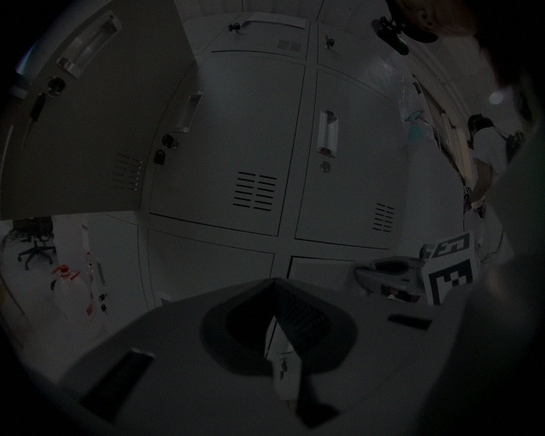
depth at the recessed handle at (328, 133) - 21.7 centimeters
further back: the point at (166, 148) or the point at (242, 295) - The point at (166, 148)
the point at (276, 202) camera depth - 21.7 centimeters
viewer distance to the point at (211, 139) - 19.9 centimeters
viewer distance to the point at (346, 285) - 22.5 centimeters
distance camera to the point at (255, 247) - 21.7 centimeters
